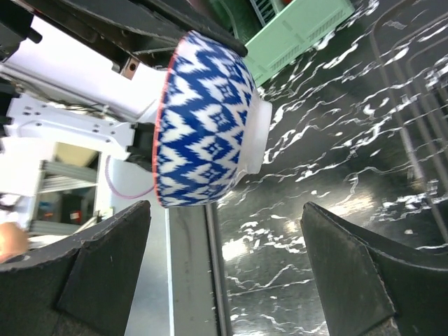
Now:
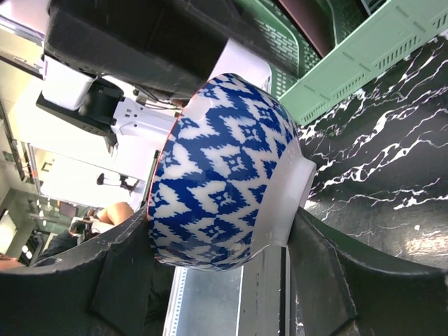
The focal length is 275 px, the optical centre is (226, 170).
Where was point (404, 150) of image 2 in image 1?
[299, 135]
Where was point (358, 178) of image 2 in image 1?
[266, 161]
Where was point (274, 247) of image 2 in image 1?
[199, 234]
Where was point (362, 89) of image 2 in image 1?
[262, 86]
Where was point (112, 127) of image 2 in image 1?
[7, 127]
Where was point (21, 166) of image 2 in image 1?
out of view
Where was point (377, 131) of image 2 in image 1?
[276, 121]
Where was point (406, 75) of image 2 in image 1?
[293, 76]
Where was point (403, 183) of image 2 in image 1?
[300, 160]
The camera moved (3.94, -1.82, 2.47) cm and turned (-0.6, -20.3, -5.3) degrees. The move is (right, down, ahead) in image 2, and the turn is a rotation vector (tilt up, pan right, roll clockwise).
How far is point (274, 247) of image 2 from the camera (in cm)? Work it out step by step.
In image 1: (199, 234)
Lens distortion: small
With the camera's turn undone = (199, 234) rotated by (0.6, 20.3, 5.3) degrees = (292, 234)
Parallax in x = 292 - 274 = 18 px
Pixels from centre = 292 - 226 = 66 px
Depth = (focal length × move right - pixels from centre × move ahead) / parallax = (275 × 3.94 - 66 × 2.47) / 18 = (1083.5 - 163.02) / 18 = 920.48 / 18 = 51.1 cm
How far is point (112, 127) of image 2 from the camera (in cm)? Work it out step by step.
In image 1: (7, 127)
Lens distortion: small
With the camera's turn undone = (7, 127) rotated by (0.6, 20.3, 5.3) degrees = (139, 119)
Parallax in x = 139 - 112 = 27 px
Pixels from centre = 139 - 226 = -87 px
Depth = (focal length × move right - pixels from centre × move ahead) / parallax = (275 × 3.94 - (-87) × 2.47) / 27 = (1083.5 - (-214.89)) / 27 = 1298.39 / 27 = 48.1 cm
